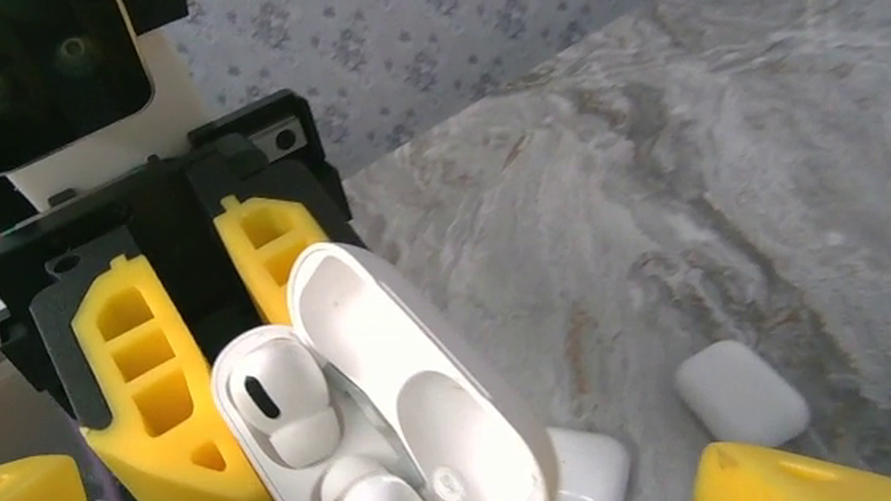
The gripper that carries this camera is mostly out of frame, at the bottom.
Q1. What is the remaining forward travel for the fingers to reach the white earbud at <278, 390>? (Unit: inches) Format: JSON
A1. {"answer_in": 0.5}

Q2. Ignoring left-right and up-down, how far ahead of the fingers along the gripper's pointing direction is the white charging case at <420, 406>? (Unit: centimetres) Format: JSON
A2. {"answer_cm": 0.9}

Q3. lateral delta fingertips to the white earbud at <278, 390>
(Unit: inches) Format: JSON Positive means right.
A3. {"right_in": -0.7}

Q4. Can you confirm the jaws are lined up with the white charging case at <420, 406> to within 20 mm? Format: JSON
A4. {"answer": true}

